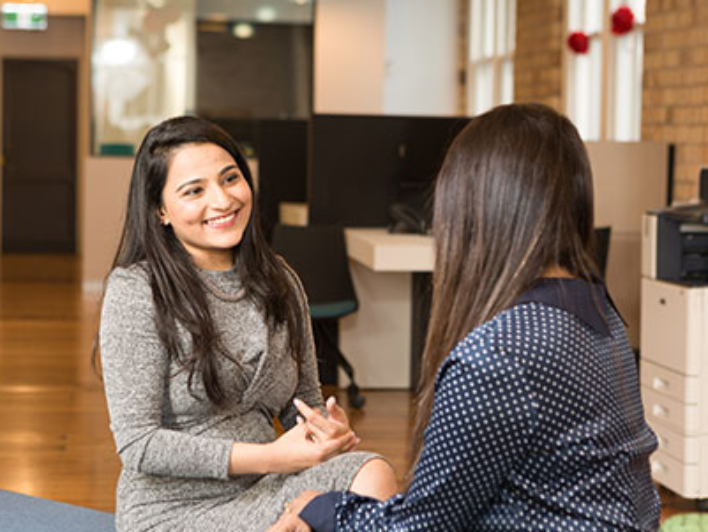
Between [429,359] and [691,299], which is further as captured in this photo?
[691,299]

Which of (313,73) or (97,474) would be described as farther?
(313,73)

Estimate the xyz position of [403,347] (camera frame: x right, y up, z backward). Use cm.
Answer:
(27, -44, -750)

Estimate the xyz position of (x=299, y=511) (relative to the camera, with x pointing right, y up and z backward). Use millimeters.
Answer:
(-82, -369, -2093)

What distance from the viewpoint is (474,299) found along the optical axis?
6.31 ft

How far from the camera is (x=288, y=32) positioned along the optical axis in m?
12.5

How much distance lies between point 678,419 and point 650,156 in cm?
305

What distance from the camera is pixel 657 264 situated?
5121mm

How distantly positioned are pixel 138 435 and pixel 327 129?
5.34 metres

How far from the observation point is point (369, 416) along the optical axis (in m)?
6.63

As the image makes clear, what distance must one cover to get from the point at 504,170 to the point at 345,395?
5.38 metres

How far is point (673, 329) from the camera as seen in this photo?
4947 mm

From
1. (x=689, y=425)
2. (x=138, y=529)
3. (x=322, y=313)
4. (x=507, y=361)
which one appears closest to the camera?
(x=507, y=361)

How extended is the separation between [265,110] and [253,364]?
32.9 feet

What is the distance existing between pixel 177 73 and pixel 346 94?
5.00 ft

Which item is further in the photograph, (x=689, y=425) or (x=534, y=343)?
(x=689, y=425)

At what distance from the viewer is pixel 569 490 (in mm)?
1849

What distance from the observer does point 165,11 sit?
12.4 m

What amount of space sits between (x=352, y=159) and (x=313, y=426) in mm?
5314

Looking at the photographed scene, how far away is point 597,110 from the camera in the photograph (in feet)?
33.3

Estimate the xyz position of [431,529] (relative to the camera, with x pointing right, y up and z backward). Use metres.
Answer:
(0.11, -0.36, -1.88)

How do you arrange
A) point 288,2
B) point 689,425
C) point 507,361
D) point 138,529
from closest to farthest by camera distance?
point 507,361 < point 138,529 < point 689,425 < point 288,2

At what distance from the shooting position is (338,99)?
1259cm
